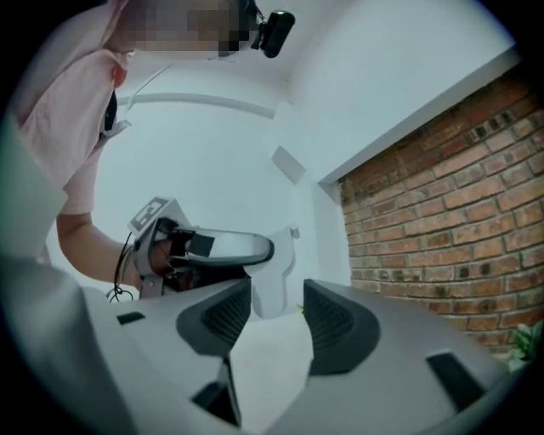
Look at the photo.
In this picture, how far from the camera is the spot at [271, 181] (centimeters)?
75.1 cm
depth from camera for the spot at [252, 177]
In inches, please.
27.9 in
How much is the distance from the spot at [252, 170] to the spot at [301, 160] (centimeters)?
29.1 cm
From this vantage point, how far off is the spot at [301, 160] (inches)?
27.4 in
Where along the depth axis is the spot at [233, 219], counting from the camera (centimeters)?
60.2 cm
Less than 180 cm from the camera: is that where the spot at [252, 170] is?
yes
